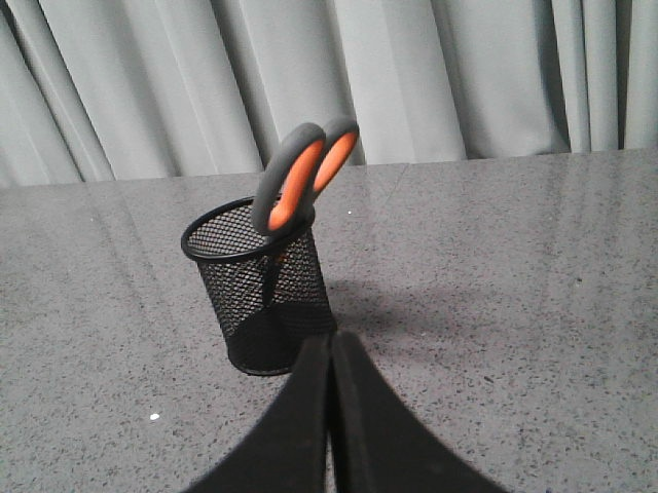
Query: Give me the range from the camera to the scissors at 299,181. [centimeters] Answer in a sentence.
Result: The distance from the camera to the scissors at 299,181 is 26.5 cm.
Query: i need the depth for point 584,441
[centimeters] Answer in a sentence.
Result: The z-distance from the camera to point 584,441 is 25.2 cm.
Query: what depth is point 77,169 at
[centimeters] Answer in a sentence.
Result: Point 77,169 has a depth from the camera of 86.4 cm.
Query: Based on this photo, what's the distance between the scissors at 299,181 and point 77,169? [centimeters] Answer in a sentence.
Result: The scissors at 299,181 and point 77,169 sit about 73.4 cm from each other.
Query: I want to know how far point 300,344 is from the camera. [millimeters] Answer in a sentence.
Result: The distance between the lens and point 300,344 is 331 mm.
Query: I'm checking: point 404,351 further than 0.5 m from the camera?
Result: Nope.
